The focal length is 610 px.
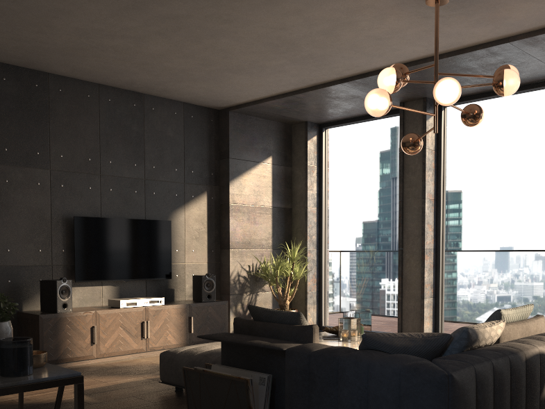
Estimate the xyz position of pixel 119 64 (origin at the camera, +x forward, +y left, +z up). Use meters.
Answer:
(6.47, 1.55, 1.40)

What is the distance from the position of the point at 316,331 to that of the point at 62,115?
14.1 ft

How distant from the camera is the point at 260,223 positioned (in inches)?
337

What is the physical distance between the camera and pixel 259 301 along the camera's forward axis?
8440 mm

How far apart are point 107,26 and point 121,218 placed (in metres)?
2.41

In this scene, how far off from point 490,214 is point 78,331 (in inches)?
187

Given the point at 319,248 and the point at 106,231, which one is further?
the point at 319,248

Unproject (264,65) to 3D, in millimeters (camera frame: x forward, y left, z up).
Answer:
(6480, 81, 1395)

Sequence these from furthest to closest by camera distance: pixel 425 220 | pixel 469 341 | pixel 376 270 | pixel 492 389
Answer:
1. pixel 376 270
2. pixel 425 220
3. pixel 469 341
4. pixel 492 389

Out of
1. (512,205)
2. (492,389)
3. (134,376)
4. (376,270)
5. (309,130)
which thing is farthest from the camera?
(309,130)

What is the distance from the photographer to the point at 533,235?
673 cm

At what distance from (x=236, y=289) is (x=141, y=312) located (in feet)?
5.68

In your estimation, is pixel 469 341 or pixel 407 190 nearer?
pixel 469 341

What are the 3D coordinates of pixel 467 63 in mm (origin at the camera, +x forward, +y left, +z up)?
(6193, -1914, 1368)

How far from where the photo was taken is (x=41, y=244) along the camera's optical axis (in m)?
6.55

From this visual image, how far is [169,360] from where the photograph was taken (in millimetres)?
4909

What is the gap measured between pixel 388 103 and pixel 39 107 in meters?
4.04

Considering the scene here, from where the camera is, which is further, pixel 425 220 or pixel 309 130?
pixel 309 130

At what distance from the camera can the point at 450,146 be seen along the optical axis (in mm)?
7543

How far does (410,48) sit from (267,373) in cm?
346

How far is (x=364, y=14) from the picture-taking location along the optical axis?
5.12 meters

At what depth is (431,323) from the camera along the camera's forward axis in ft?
24.3

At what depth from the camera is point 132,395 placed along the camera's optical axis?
4838 mm
